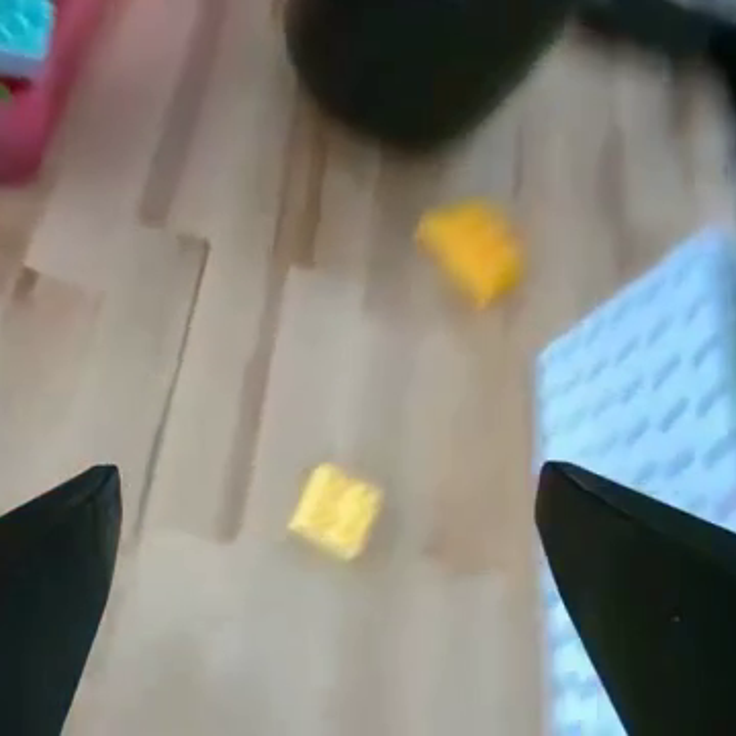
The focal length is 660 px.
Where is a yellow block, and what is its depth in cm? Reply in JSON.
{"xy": [336, 510], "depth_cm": 29.3}
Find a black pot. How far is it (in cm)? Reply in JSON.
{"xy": [418, 74], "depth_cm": 34.7}
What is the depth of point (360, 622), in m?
0.30
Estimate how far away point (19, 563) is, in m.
0.07
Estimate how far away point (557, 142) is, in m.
0.45
